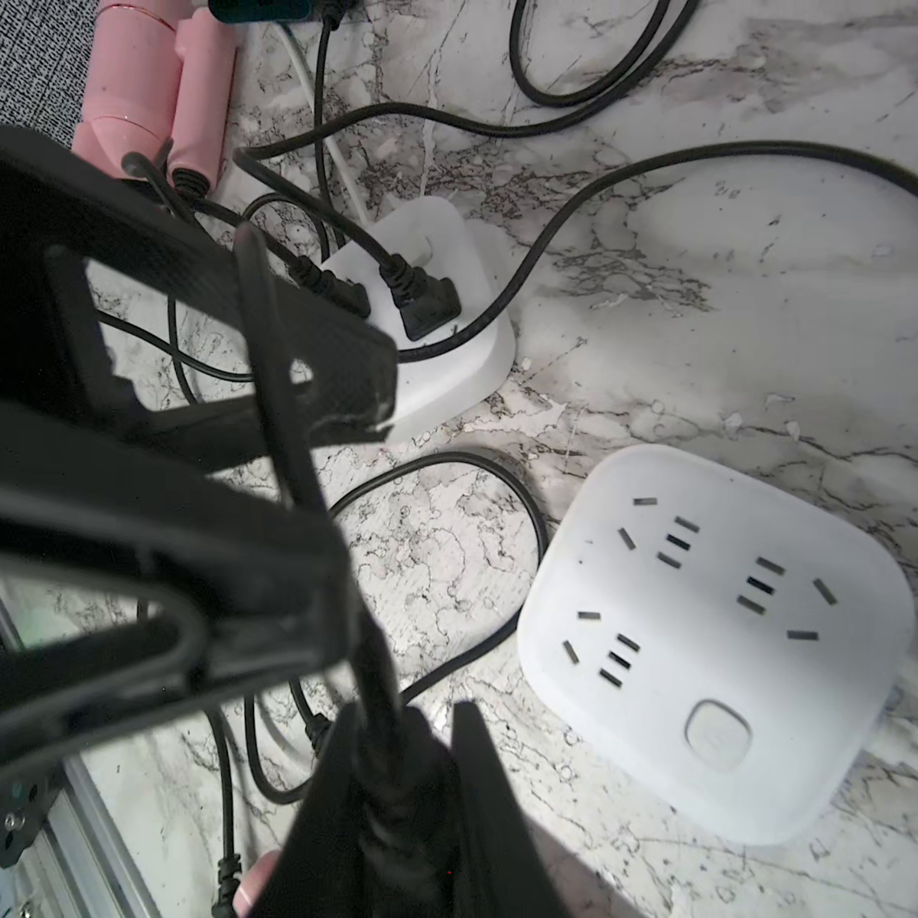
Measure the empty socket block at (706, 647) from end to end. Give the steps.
True size ~ 9.7 cm
Opposite edges: (636, 778), (790, 494)
Apparent size = sqrt((790 - 636)**2 + (778 - 494)**2) = 323 px
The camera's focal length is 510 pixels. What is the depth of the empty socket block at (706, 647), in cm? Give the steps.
Distance = focal length * true size / apparent size = 510 * 9.7 / 323 = 15.3 cm
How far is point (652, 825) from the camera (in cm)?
18.4
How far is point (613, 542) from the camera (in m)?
0.181
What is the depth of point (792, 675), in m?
0.152
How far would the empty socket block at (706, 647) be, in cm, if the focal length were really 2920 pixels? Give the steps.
Distance = focal length * true size / apparent size = 2920 * 9.7 / 323 = 87.7 cm
